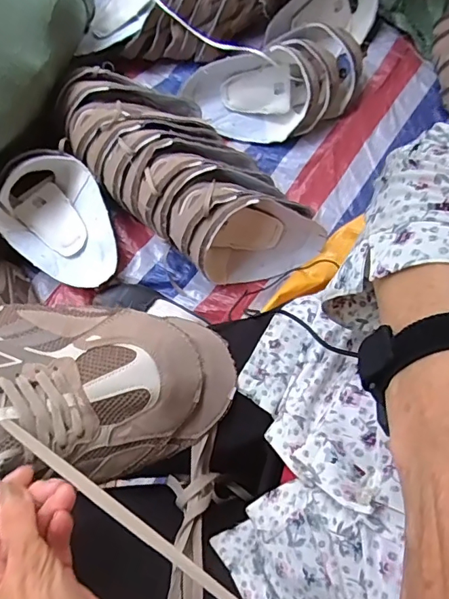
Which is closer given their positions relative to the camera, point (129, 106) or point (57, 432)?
point (57, 432)

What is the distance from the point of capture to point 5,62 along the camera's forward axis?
0.687 meters

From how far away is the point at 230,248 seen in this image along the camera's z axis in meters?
0.860

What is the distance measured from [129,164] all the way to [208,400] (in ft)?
1.686

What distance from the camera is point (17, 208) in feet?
2.692

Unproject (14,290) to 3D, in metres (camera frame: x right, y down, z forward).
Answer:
(-0.369, -0.017, 0.791)

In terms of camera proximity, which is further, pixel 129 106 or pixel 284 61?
pixel 284 61

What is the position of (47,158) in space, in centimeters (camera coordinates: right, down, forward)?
(-30.9, -24.5, 78.3)

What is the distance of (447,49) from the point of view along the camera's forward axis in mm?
932

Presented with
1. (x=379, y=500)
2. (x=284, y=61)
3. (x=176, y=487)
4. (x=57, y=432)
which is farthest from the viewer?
(x=284, y=61)

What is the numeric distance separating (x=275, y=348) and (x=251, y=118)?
0.667m

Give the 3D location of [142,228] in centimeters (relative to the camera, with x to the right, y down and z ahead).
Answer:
(-16.2, -13.8, 88.7)

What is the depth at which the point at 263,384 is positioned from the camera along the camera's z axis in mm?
390

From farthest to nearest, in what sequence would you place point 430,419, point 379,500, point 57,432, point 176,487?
point 176,487 > point 57,432 > point 379,500 > point 430,419

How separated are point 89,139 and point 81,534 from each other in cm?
66.1

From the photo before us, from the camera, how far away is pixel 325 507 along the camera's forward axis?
0.949 ft

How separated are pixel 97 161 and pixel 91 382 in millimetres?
557

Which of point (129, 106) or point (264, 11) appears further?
point (264, 11)

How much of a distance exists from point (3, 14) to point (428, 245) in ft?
2.419

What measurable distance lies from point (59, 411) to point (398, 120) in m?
0.906

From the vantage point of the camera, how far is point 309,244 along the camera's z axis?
0.876 m

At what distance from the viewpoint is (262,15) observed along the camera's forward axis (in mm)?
924

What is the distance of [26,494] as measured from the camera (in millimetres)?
292
